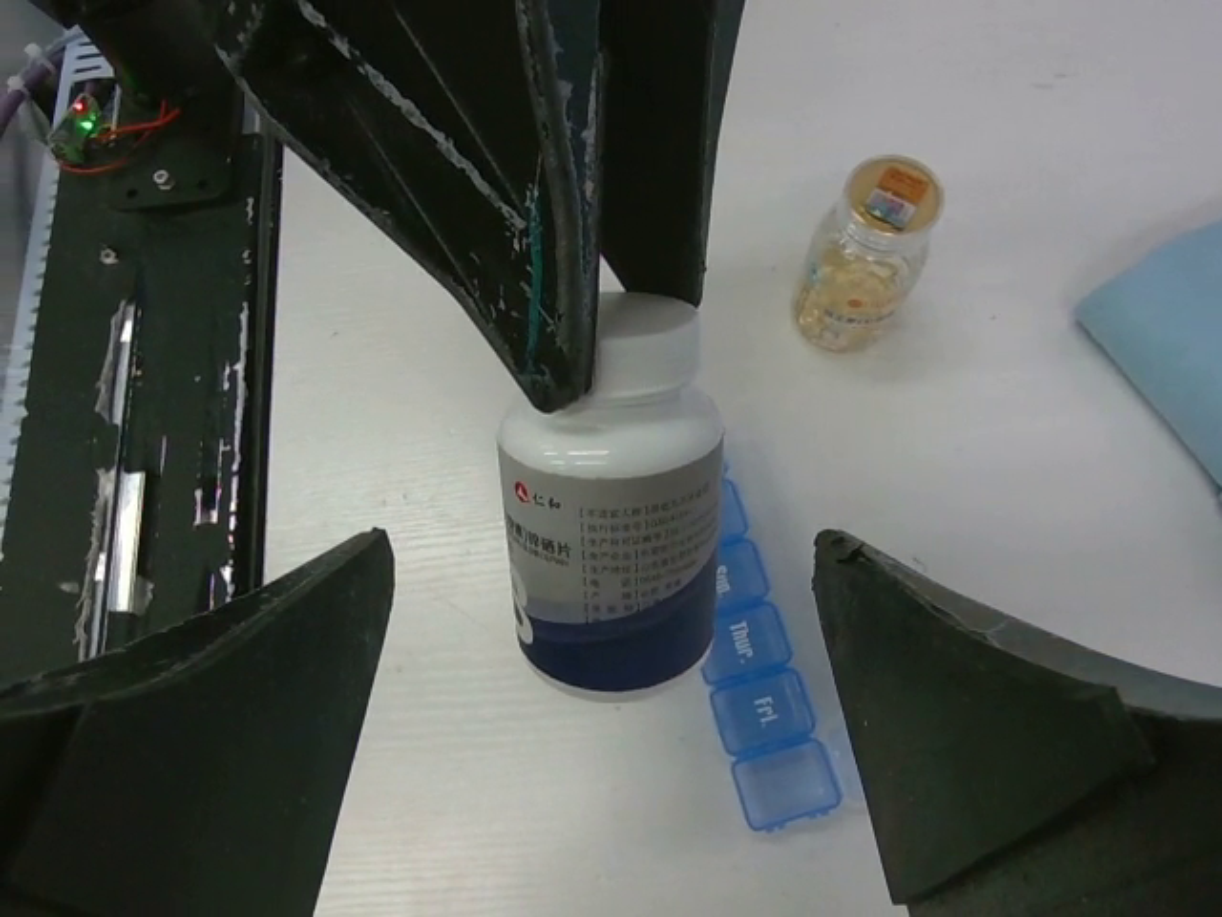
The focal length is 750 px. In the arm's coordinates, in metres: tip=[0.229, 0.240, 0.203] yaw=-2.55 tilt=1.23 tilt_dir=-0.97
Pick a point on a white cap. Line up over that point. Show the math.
White cap: at (646, 352)
Spot straight below the gripper: (601, 544)
Error right in the image ≈ 0.009 m
Error up in the image ≈ 0.031 m
Image right, in the arm's axes = (cos(yaw), sin(yaw)) = (cos(-2.55), sin(-2.55)) = (-0.830, -0.558)
Image up, in the arm's axes = (-sin(yaw), cos(yaw)) = (0.558, -0.830)
Move = error right × image right + error up × image up = 0.009 × (-0.830, -0.558) + 0.031 × (0.558, -0.830) = (0.010, -0.031) m
Goal = tip + move = (0.229, 0.240) + (0.010, -0.031) = (0.239, 0.209) m
Length of the move = √(0.010² + (-0.031)²) = 0.033 m
Lined up before the move (within 0.02 m)? 0.033 ≥ 0.02, so no
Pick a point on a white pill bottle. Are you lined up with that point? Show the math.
White pill bottle: at (613, 476)
Spot straight below the gripper: (601, 544)
Error right in the image ≈ 0.002 m
Error up in the image ≈ 0.011 m
Image right, in the arm's axes = (cos(yaw), sin(yaw)) = (cos(-2.55), sin(-2.55)) = (-0.830, -0.558)
Image up, in the arm's axes = (-sin(yaw), cos(yaw)) = (0.558, -0.830)
Move = error right × image right + error up × image up = 0.002 × (-0.830, -0.558) + 0.011 × (0.558, -0.830) = (0.004, -0.010) m
Goal = tip + move = (0.229, 0.240) + (0.004, -0.010) = (0.233, 0.230) m
Length of the move = √(0.004² + (-0.010)²) = 0.011 m
Lined up (within 0.02 m)? 0.011 < 0.02, so yes
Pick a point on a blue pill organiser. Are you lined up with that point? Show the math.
Blue pill organiser: at (766, 721)
Spot straight below the gripper: (601, 544)
Error right in the image ≈ 0.061 m
Error up in the image ≈ -0.033 m
Image right, in the arm's axes = (cos(yaw), sin(yaw)) = (cos(-2.55), sin(-2.55)) = (-0.830, -0.558)
Image up, in the arm's axes = (-sin(yaw), cos(yaw)) = (0.558, -0.830)
Move = error right × image right + error up × image up = 0.061 × (-0.830, -0.558) + (-0.033) × (0.558, -0.830) = (-0.069, -0.007) m
Goal = tip + move = (0.229, 0.240) + (-0.069, -0.007) = (0.160, 0.233) m
Length of the move = √((-0.069)² + (-0.007)²) = 0.069 m
Lined up (within 0.02 m)? 0.069 ≥ 0.02, so no
